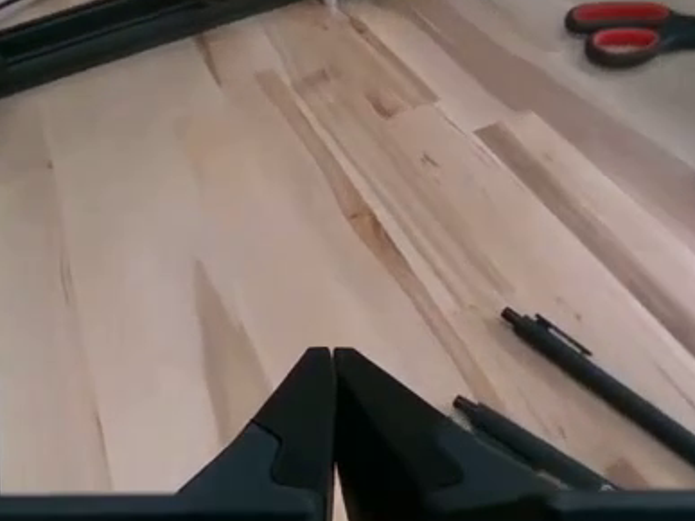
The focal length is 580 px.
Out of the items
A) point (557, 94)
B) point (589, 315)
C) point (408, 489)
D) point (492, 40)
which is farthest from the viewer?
point (492, 40)

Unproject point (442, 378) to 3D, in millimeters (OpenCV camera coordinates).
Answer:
(43, 54, 274)

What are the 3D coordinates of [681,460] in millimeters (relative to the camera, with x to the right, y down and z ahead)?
(134, 81, 247)

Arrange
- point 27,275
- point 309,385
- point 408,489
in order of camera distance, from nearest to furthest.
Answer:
point 408,489 < point 309,385 < point 27,275

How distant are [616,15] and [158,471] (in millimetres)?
438

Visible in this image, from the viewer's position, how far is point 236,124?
400 millimetres

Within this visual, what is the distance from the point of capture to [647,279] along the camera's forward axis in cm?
30.5

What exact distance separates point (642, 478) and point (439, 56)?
309 mm

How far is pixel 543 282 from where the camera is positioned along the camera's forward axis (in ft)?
1.005

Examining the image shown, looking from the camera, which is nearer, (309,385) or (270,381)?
(309,385)

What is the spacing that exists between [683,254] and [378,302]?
15.7cm

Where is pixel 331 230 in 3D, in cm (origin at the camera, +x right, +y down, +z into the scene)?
(-1.0, -1.7, 33.5)

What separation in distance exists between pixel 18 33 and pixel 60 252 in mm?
248

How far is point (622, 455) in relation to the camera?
0.818 feet

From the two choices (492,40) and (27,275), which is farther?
(492,40)

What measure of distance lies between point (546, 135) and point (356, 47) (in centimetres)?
16.2

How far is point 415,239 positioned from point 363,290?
4.4 centimetres

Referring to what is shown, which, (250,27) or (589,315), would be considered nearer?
(589,315)

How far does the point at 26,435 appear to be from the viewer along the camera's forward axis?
26.2cm

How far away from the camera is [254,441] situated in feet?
0.222

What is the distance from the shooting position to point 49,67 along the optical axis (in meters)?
0.442

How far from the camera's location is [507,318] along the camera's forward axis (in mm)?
290

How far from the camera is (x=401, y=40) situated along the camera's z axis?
452mm
